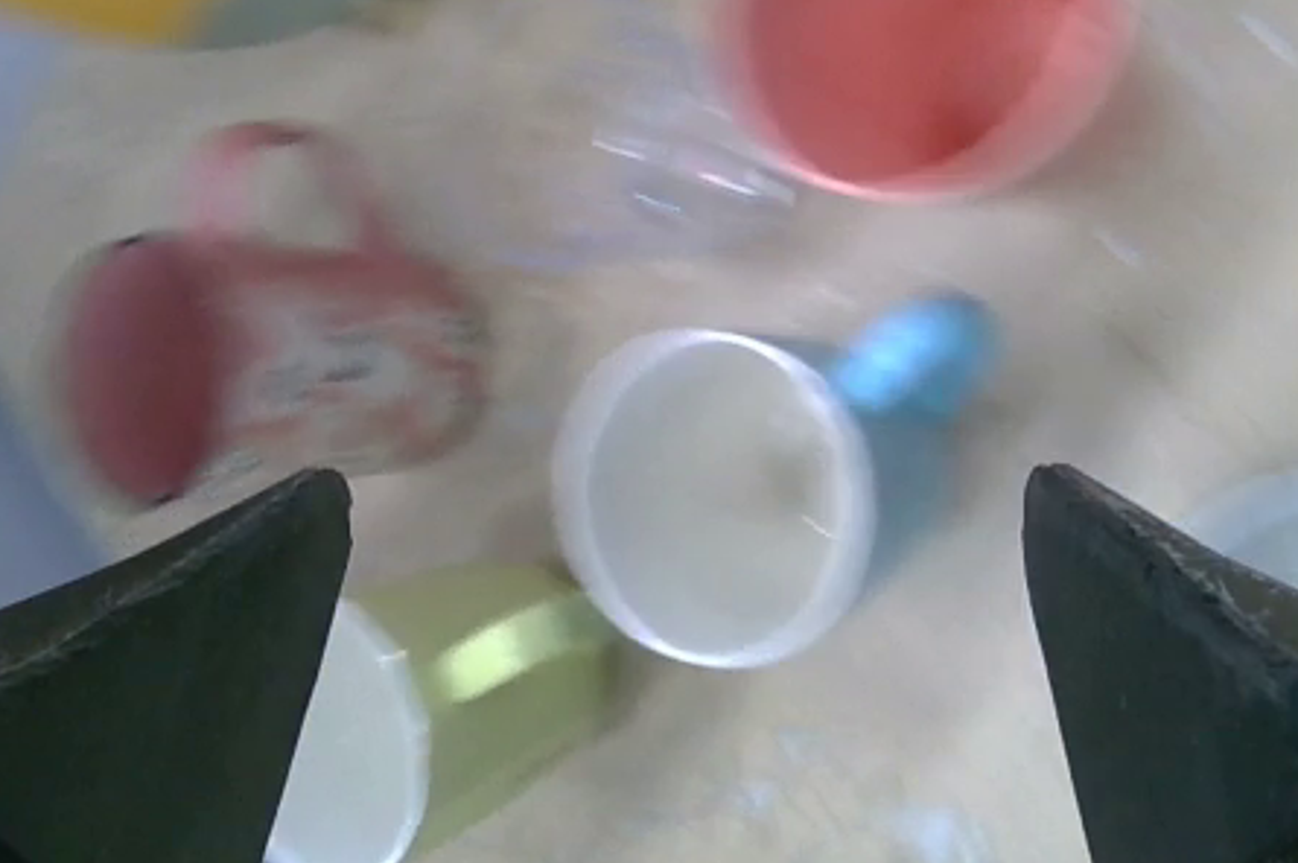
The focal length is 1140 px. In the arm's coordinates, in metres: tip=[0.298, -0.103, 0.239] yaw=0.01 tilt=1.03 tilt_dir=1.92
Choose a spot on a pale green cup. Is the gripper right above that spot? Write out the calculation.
Pale green cup: at (398, 709)
Going straight down, the gripper lands at: (1072, 452)
Offset right in the picture ≈ -0.163 m
Offset up in the picture ≈ -0.070 m
Picture right, in the arm's axes = (cos(yaw), sin(yaw)) = (cos(0.01), sin(0.01)) = (1.000, 0.010)
Picture up, in the arm's axes = (-sin(yaw), cos(yaw)) = (-0.010, 1.000)
Move = offset right × picture right + offset up × picture up = -0.163 × (1.000, 0.010) + (-0.070) × (-0.010, 1.000) = (-0.162, -0.072) m
Goal = tip + move = (0.298, -0.103) + (-0.162, -0.072) = (0.136, -0.175) m
Distance to move = √((-0.162)² + (-0.072)²) = 0.177 m
Lined up (within 0.02 m)? 0.177 ≥ 0.02, so no
